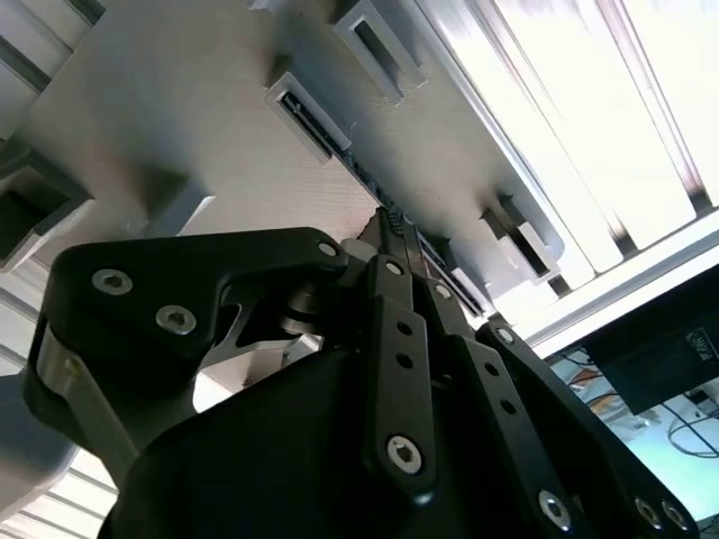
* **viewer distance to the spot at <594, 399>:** 1.337 m
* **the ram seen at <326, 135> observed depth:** 0.172 m
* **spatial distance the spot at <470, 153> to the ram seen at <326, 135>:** 0.069 m
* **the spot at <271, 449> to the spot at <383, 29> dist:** 0.139 m
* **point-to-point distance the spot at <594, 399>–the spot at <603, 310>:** 1.281 m
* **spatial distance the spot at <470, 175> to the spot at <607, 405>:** 1.438 m
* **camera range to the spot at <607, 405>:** 1.359 m
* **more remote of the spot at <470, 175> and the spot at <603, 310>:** the spot at <603, 310>
